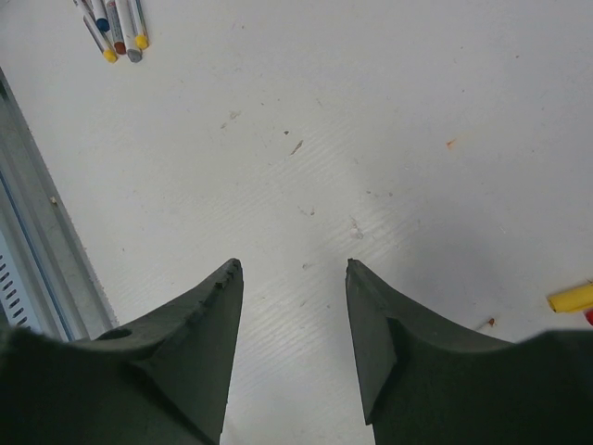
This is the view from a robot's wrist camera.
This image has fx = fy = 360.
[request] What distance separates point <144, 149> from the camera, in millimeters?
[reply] 345 mm
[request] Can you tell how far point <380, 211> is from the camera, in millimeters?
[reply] 277 mm
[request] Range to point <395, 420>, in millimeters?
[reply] 79 mm
